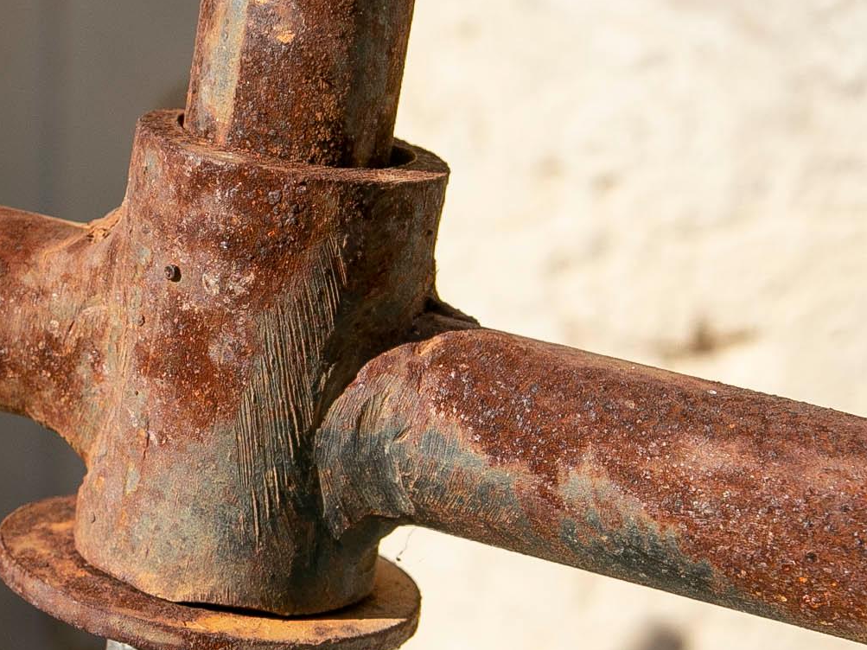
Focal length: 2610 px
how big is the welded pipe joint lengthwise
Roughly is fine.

52 mm

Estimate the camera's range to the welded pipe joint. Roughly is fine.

300 mm

